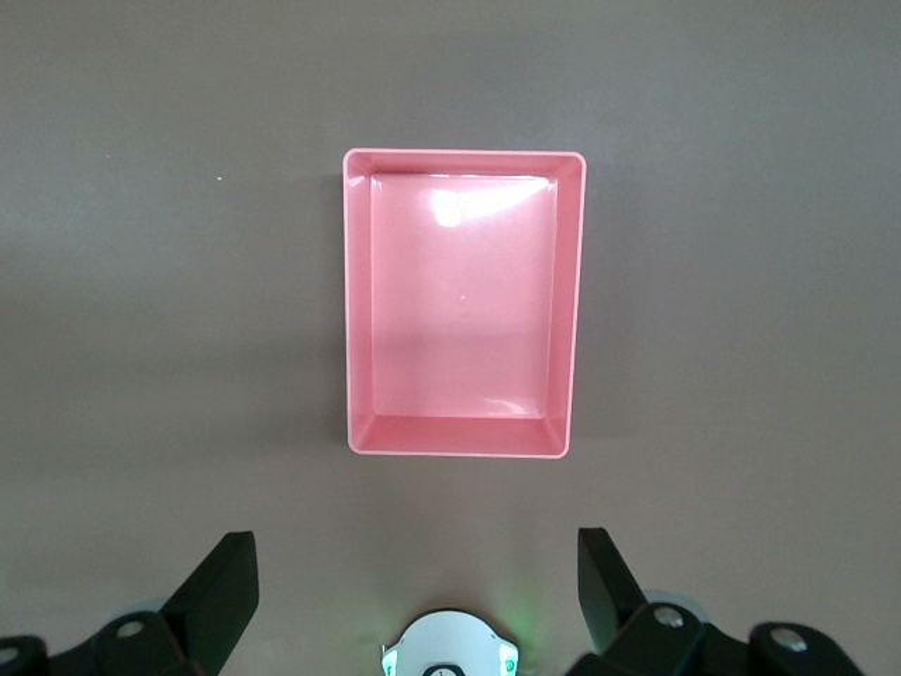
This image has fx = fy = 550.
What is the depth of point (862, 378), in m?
0.669
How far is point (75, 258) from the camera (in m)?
0.661
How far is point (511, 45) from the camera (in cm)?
60.4
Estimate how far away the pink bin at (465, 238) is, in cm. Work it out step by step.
Physical size ≈ 32.5 cm
Edge pixels: (460, 454), (464, 151)
Size in pixels = √((464 − 460)² + (454 − 151)²) = 303 px
Depth = focal length × physical size ÷ size in pixels = 550 × 32.5 ÷ 303 = 59.0 cm
